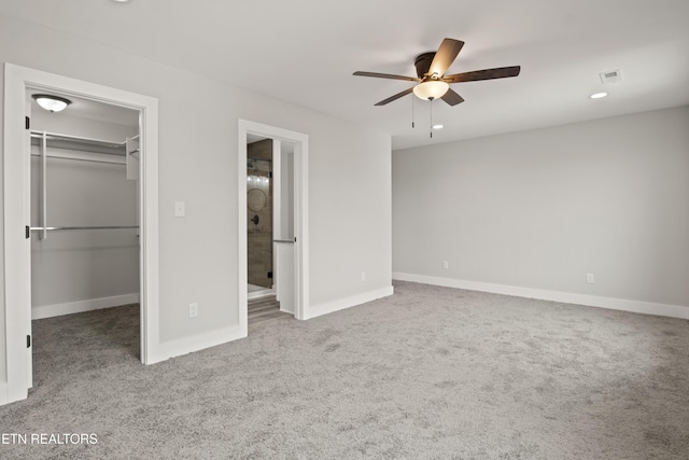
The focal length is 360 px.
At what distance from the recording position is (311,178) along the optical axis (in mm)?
4242

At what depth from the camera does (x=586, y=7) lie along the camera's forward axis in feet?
7.19

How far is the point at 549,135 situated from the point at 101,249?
20.6 ft

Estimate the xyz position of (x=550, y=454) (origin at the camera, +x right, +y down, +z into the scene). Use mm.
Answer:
(1005, 1091, 1748)

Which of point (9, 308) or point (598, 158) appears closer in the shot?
point (9, 308)

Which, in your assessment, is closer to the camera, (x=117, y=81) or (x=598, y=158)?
(x=117, y=81)

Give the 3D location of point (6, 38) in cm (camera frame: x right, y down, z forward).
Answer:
(-211, -120, 224)

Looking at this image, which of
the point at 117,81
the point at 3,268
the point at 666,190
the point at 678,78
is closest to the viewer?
the point at 3,268

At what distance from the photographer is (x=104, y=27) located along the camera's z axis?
2396mm

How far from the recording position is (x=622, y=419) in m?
2.05

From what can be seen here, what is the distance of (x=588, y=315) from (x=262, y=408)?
158 inches

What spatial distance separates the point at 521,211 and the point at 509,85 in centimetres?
241

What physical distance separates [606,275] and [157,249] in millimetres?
5220

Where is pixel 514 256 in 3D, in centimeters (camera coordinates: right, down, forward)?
(256, 41, 541)

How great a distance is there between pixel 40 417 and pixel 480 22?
11.8 ft

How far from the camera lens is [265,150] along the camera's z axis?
5914 mm

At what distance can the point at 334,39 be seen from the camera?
2572mm

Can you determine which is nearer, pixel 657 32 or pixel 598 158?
pixel 657 32

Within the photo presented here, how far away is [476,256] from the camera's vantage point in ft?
19.0

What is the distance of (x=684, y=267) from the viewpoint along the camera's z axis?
418 centimetres

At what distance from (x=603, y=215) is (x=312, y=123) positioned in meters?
3.91

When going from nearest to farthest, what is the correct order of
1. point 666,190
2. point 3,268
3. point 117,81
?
point 3,268 < point 117,81 < point 666,190

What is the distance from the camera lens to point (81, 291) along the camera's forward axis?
451cm
